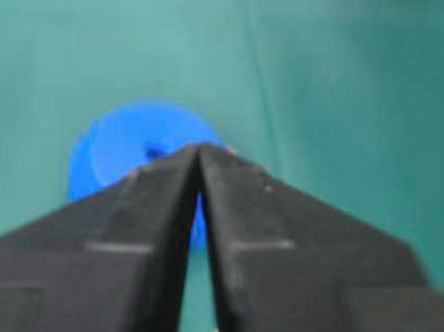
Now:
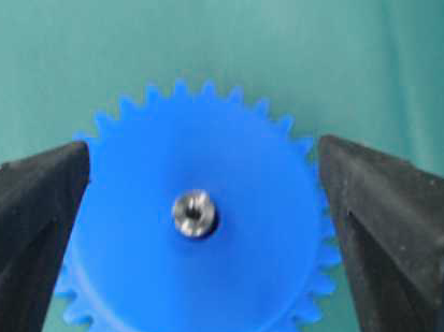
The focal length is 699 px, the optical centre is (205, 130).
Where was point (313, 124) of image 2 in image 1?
[228, 150]
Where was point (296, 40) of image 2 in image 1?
[220, 110]
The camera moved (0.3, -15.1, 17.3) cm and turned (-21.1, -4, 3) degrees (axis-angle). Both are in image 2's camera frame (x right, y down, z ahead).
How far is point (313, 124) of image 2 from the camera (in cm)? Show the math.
Same point in image 1: (228, 150)
Lens distortion: small
Corrected for the turn = (228, 150) rotated by (21.1, 4, -3) degrees = (274, -120)
Disparity in y = -120 - 124 = -244 px
Pixels from centre = -120 - 130 = -250 px
Depth = (focal length * move down - pixels from centre * move ahead) / disparity = (699 * (-15.1) - (-250) * 17.3) / (-244) = (-10554.9 - (-4325)) / (-244) = -6229.9 / (-244) = 25.5 cm
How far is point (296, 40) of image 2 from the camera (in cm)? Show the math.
Same point in image 1: (220, 110)
Lens distortion: small
Corrected for the turn = (220, 110) rotated by (21.1, 4, -3) degrees = (264, -166)
Disparity in y = -166 - 40 = -206 px
Pixels from centre = -166 - 130 = -296 px
Depth = (focal length * move down - pixels from centre * move ahead) / disparity = (699 * (-15.1) - (-296) * 17.3) / (-206) = (-10554.9 - (-5120.8)) / (-206) = -5434.1 / (-206) = 26.4 cm
